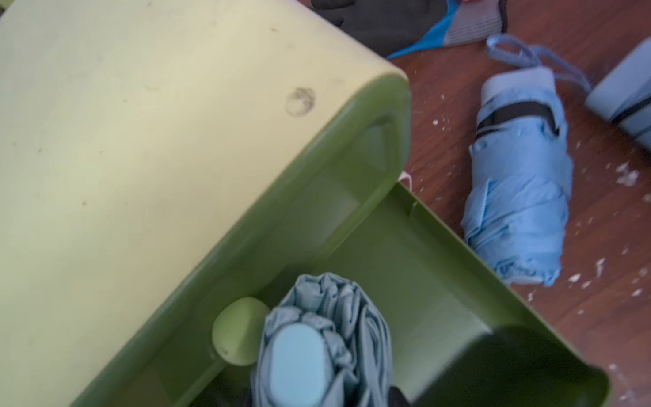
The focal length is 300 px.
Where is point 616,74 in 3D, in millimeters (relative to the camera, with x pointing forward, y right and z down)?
(260, 235, -97)

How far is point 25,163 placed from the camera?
0.118m

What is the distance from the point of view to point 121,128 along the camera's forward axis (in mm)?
108

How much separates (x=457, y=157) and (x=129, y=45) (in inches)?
10.82

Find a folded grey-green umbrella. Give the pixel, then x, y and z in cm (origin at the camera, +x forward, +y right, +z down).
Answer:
(324, 367), at (6.9, 0.0, 3.7)

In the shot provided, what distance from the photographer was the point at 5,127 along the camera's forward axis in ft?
0.420

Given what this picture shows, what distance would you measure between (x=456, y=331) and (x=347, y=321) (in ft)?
0.480

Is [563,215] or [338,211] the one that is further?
[563,215]

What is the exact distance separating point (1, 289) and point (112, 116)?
0.073 m

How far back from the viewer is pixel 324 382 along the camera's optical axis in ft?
0.220

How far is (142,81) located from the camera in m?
0.112

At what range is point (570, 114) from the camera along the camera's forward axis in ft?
0.944

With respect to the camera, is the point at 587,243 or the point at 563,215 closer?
the point at 563,215

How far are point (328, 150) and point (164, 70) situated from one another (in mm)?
72

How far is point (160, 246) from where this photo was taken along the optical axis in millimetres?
89

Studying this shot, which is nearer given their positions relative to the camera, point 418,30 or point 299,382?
point 299,382

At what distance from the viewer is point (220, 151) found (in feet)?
0.305

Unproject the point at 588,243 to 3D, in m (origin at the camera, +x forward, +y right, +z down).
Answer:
(0.252, 0.214, 0.031)
